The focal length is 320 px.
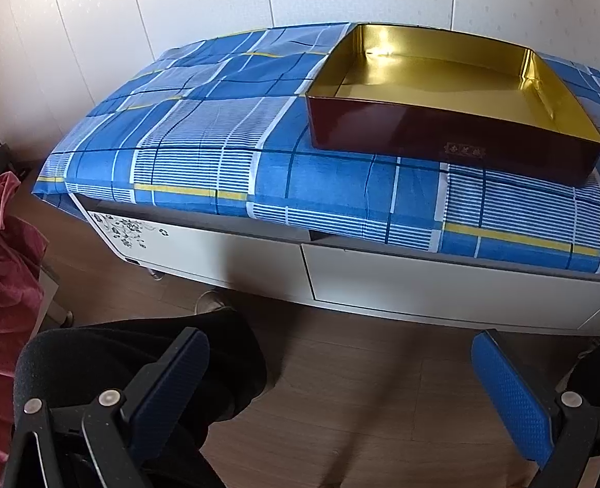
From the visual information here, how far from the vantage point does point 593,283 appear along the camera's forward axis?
0.291 metres

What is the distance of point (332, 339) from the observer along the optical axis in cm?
57.0

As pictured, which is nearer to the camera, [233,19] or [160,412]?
[160,412]

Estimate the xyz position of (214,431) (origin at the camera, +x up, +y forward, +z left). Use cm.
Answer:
(-34.3, 49.7, 16.8)

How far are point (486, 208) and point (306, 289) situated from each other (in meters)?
0.342

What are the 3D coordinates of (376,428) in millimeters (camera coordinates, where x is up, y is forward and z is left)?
(-311, 456, -119)

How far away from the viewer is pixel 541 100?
1.011ft

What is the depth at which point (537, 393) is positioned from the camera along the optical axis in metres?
0.057

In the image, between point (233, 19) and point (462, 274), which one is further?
point (233, 19)

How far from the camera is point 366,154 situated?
27.1 centimetres

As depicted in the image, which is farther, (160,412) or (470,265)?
(470,265)

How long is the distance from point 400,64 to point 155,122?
1.210ft

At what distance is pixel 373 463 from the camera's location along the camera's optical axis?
42.1 cm

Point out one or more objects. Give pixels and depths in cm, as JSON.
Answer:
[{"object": "tray", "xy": [450, 130], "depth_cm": 21.9}, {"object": "cabinet", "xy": [445, 284], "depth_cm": 39.8}]

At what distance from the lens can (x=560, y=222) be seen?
207mm

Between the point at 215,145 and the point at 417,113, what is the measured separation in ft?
0.685

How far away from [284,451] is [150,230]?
448 mm

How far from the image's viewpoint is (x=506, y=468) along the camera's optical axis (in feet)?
1.147
